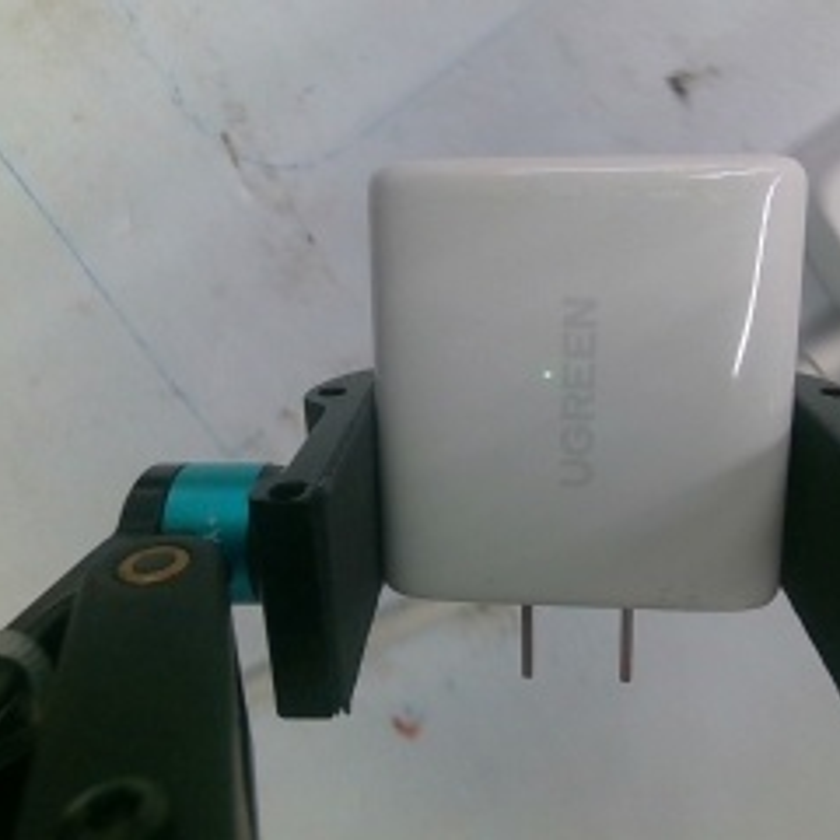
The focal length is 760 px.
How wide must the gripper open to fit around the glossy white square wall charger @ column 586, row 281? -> Roughly 4.9 centimetres.
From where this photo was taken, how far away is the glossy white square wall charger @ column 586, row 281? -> Roughly 8.6 centimetres.
